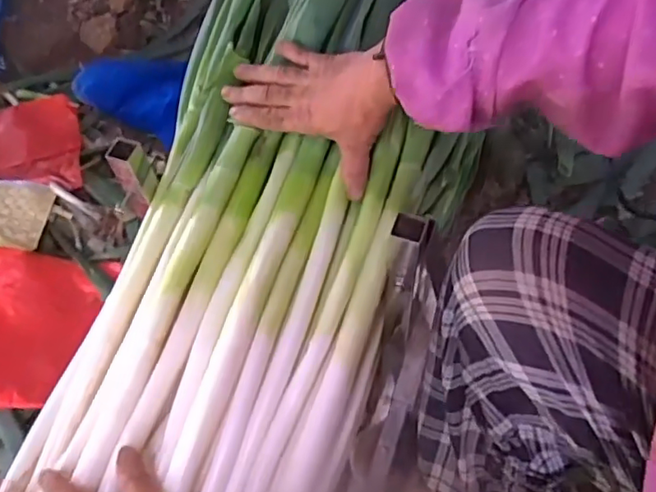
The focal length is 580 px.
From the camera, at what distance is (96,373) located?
51.3 cm

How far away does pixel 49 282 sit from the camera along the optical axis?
0.888 meters

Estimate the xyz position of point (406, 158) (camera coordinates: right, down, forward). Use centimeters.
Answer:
(6.9, -8.1, 52.7)

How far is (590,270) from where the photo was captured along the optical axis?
0.407 m

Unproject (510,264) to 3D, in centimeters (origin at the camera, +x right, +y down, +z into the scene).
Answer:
(12.7, 1.2, 42.2)

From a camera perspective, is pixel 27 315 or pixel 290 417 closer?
pixel 290 417

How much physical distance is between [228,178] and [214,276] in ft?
0.296

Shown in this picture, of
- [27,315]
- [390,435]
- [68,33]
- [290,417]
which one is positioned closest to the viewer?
[290,417]

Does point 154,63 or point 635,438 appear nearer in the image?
point 635,438

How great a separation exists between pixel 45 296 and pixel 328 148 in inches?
23.39

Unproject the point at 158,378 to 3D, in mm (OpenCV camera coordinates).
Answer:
(-149, 113, 496)

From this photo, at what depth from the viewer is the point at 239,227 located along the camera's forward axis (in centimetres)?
52.7

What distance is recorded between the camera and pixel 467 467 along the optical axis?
2.103 ft

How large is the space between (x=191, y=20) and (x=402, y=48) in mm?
989

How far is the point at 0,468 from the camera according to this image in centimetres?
74.2

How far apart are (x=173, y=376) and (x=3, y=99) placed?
889 millimetres

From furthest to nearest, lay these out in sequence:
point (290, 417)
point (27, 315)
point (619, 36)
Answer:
point (27, 315) > point (290, 417) > point (619, 36)

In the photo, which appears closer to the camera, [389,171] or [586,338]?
[586,338]

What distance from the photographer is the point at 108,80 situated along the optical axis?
1.079 m

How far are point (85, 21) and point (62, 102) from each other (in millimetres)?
299

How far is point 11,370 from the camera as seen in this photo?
0.798 meters

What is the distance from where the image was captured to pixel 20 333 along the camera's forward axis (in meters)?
0.845

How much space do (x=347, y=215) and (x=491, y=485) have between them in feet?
1.142
